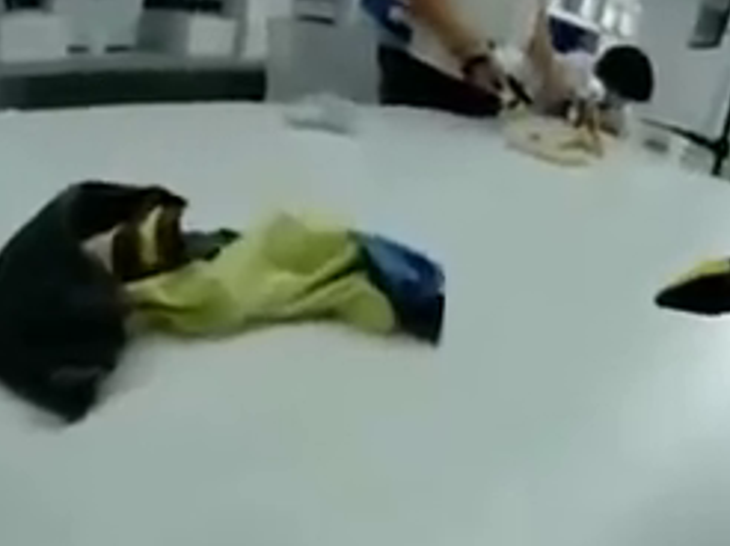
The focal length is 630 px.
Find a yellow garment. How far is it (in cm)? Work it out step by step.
Position in the image: (292, 268)
Edges: (259, 224), (261, 322)
Apparent size = sqrt((261 - 259)**2 + (322 - 224)**2) = 98 px
Actual size ~ 7.2 cm
Distance = focal length * actual size / apparent size = 630 * 7.2 / 98 = 46.3 cm
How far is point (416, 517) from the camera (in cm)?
30.7
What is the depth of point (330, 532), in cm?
29.1
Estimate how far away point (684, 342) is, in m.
0.54
